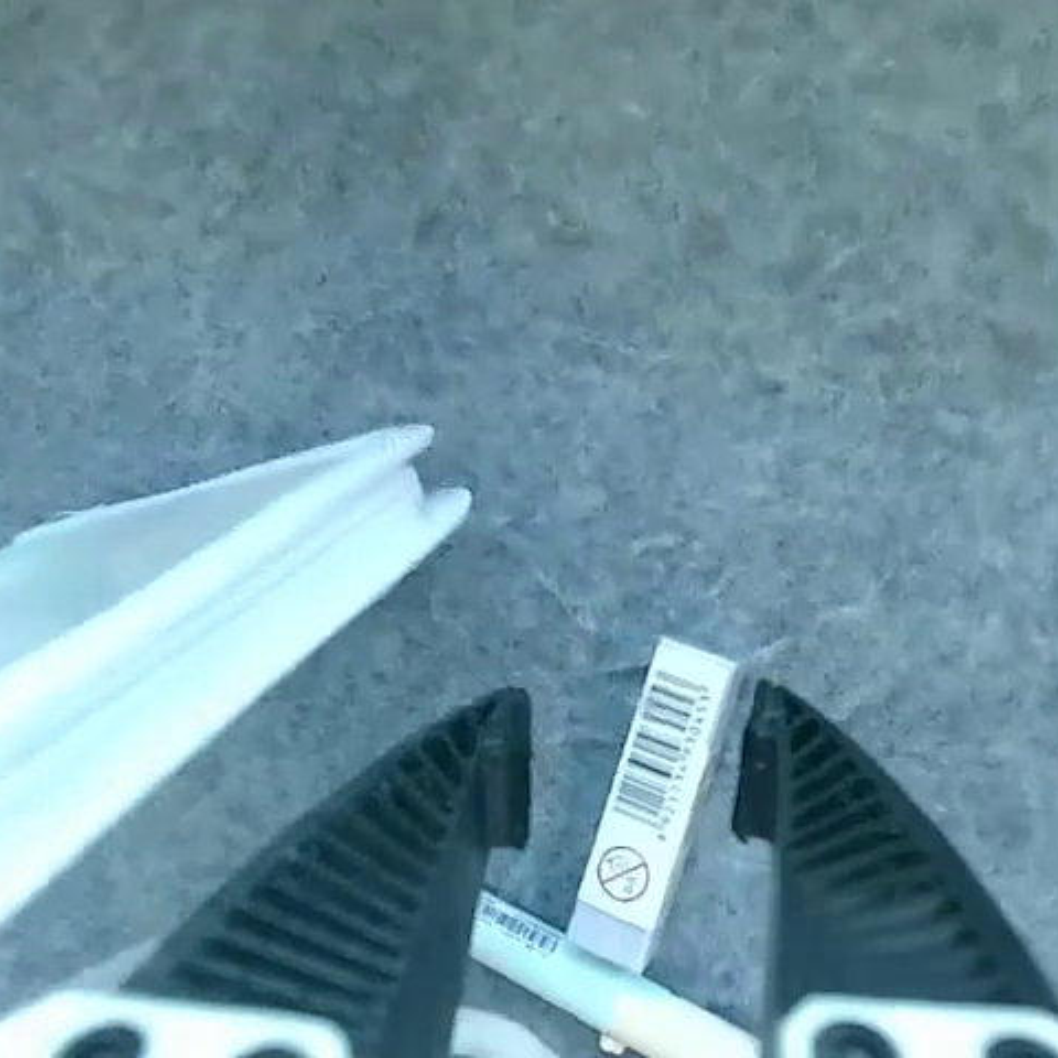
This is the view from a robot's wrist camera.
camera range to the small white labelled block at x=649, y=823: 183 mm.
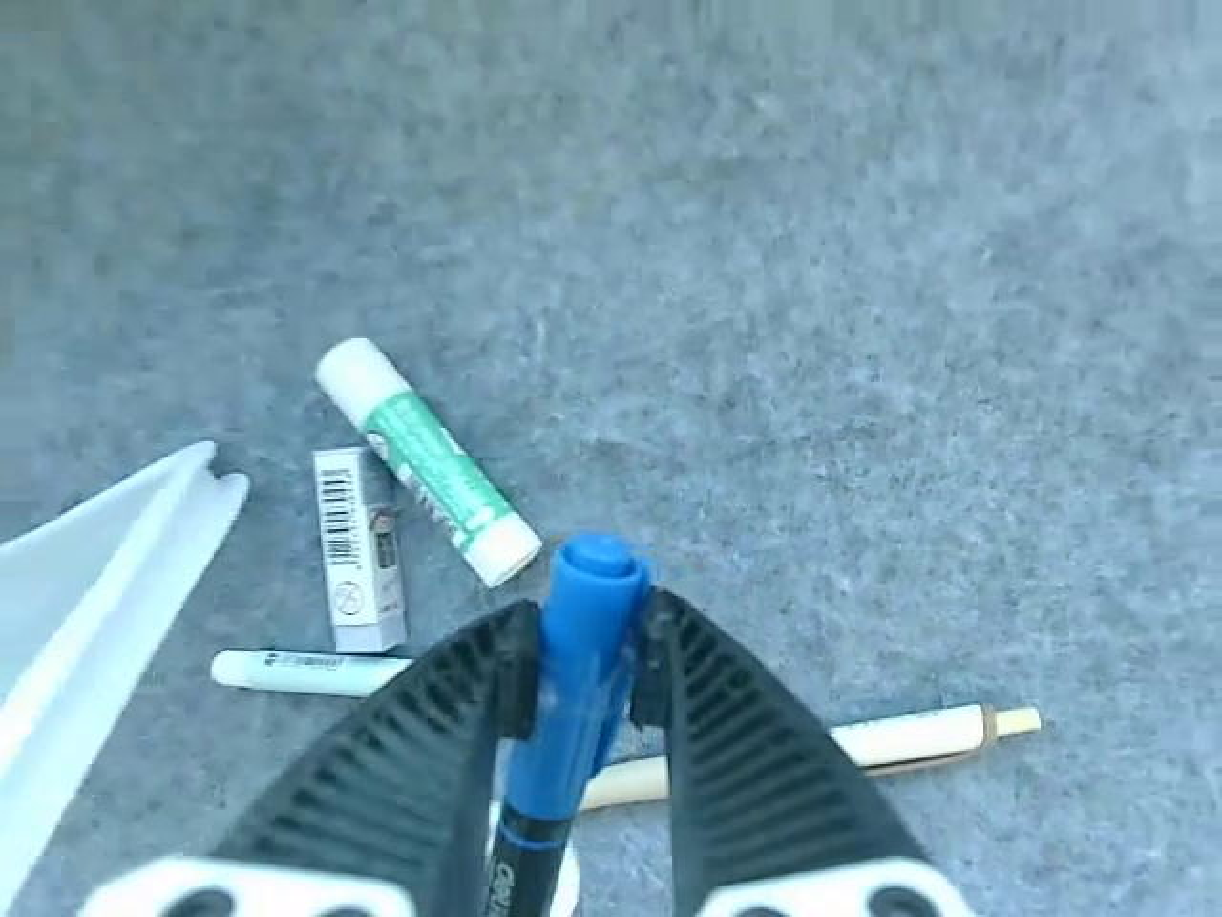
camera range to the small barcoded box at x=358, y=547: 253 mm.
